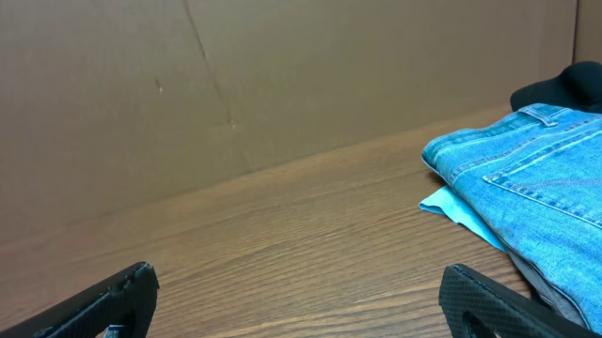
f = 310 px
<question>Turning the photo 90 degrees so its right edge becomes the bottom, would the pocket seen at x=555, y=177 be above or below the gripper?</question>
<answer>Below</answer>
<question>Would nudging the pocket seen at x=555, y=177 a little to the left in the camera's view make the gap between the pocket seen at x=555, y=177 and the gripper smaller or larger?</question>
<answer>Smaller</answer>
<question>Which side should I shove the denim seen at x=519, y=165 from, right or left, so it slides out of the frame across the closer side edge?</question>
<answer>Left</answer>
